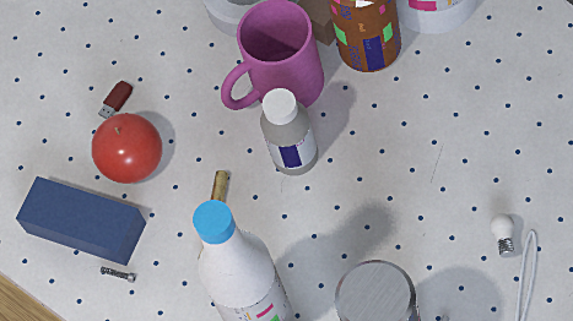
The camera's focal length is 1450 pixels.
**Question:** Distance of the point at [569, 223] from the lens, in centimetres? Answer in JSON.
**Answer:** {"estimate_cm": 130}

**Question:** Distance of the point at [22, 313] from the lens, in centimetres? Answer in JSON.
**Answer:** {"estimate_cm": 219}

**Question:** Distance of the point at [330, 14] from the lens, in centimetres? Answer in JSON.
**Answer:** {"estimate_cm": 134}

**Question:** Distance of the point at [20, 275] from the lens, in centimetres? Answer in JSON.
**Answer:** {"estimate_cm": 136}

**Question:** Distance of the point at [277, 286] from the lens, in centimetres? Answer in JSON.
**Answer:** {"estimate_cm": 121}

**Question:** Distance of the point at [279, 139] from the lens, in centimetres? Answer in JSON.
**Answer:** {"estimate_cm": 130}

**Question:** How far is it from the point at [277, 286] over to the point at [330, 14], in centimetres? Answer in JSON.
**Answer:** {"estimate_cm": 28}

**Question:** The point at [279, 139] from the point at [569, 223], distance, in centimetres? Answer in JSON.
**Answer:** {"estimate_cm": 27}

